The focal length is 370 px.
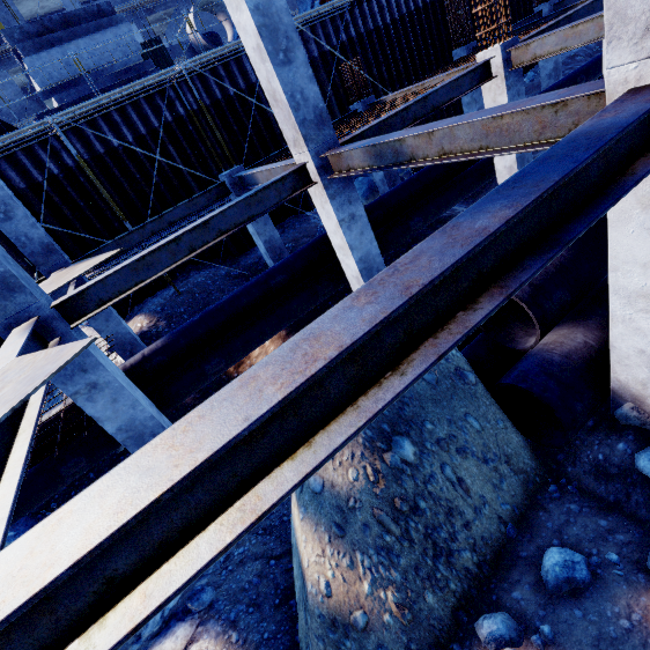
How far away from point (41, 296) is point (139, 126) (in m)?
10.3

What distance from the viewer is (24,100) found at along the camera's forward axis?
94.9 feet

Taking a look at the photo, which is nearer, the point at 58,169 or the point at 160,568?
the point at 160,568

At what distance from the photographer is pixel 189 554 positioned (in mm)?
1376

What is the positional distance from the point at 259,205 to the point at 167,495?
570 centimetres

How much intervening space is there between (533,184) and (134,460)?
7.16 ft

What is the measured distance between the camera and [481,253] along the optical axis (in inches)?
72.6

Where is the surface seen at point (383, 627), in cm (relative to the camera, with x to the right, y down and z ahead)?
(53, 273, 325)

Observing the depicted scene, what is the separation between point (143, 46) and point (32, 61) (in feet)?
57.2

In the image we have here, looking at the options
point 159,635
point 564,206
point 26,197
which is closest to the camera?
point 564,206

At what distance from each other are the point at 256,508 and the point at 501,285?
1.57 metres

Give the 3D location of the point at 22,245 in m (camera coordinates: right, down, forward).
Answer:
(-6.75, -1.76, 8.63)

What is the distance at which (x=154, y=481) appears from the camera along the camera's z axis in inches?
48.4

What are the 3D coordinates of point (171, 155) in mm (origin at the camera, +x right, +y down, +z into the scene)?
(-5413, -5998, 13541)

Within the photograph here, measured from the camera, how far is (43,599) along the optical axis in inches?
47.7

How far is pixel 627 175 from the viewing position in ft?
7.40

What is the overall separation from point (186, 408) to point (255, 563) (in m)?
5.19

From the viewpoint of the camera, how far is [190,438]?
1336 mm

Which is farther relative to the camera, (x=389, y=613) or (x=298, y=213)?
(x=298, y=213)

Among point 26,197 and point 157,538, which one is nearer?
point 157,538

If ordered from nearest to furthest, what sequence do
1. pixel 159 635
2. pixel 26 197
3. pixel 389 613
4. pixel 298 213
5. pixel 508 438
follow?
pixel 389 613, pixel 508 438, pixel 159 635, pixel 26 197, pixel 298 213

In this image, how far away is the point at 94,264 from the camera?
6794 mm

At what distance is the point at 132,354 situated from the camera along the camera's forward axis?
1031cm
